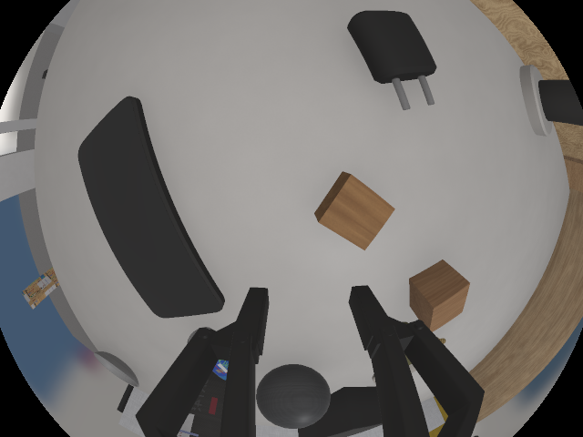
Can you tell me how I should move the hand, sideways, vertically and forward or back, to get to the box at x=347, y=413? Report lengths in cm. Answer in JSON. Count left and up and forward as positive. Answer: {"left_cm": -5.9, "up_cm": -20.4, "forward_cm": -1.7}
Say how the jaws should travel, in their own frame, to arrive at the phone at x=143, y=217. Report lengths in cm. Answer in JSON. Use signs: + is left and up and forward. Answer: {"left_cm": 9.6, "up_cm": 4.0, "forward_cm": 0.9}
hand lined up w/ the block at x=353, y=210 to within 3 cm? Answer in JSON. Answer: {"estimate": false}
